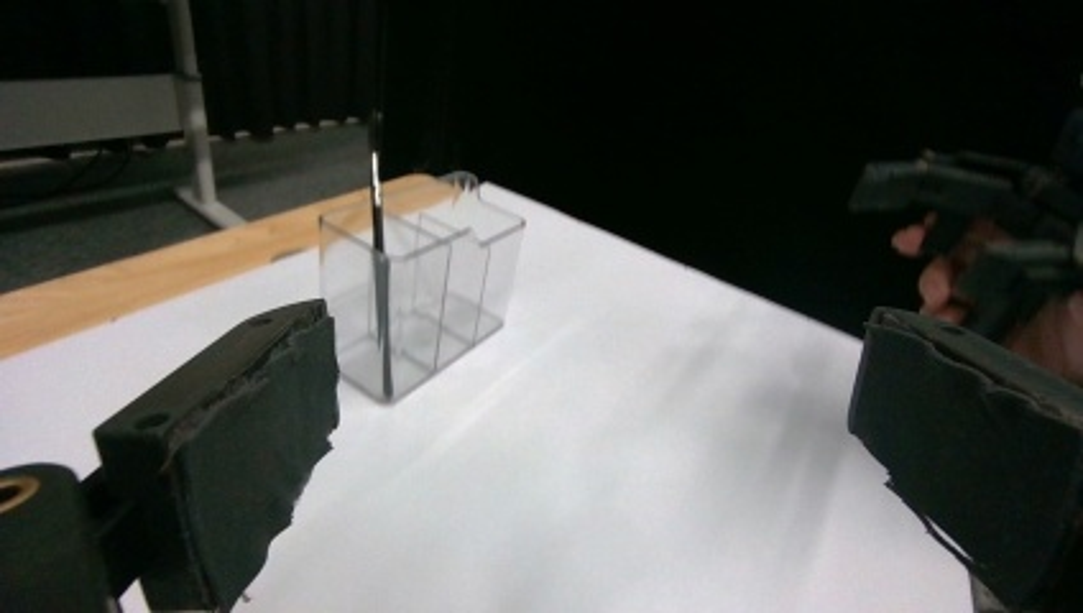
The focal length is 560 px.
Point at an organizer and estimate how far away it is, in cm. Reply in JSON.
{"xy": [420, 297], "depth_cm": 30.6}
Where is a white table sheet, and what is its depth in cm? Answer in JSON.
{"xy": [621, 468], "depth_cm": 32.3}
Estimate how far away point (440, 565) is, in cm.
25.2
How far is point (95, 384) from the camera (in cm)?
29.8
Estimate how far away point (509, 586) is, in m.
0.251
